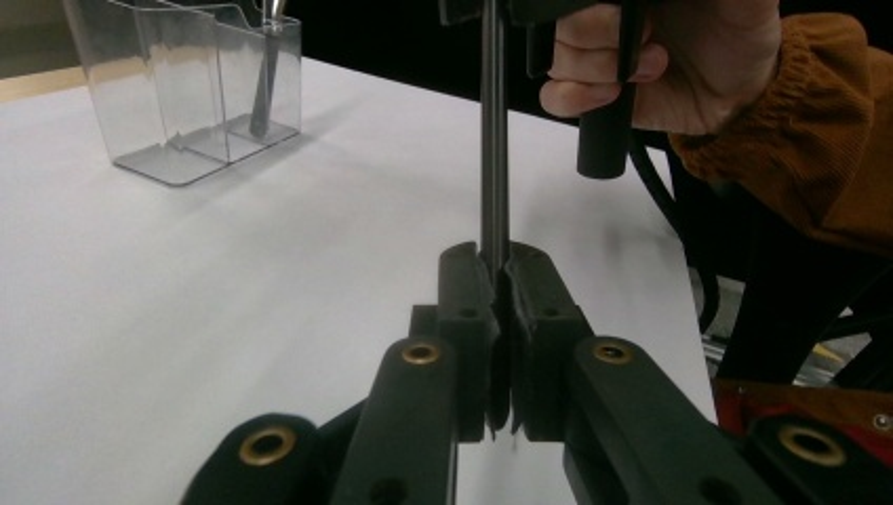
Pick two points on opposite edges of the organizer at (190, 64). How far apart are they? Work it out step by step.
True size ≈ 13.0 cm
Opposite edges: (91, 92), (300, 92)
Size in the image = 300 - 91 = 209 px
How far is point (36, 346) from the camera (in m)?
0.17
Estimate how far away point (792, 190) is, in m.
0.25
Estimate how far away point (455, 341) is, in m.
0.08
